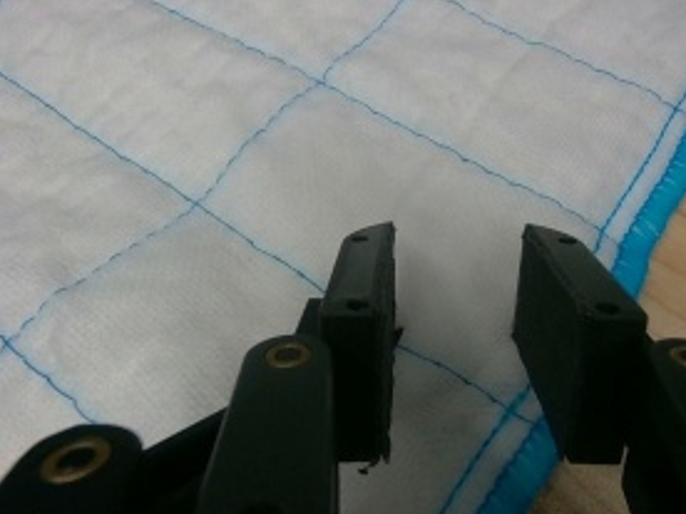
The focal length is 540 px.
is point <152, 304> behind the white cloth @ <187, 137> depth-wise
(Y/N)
N

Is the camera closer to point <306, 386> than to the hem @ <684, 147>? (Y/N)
Y

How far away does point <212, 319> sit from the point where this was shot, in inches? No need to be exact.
Around 5 in

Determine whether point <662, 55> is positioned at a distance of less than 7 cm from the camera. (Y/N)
N

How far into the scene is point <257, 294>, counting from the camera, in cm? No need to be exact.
Around 12 cm

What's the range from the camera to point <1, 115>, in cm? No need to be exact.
Around 15 cm

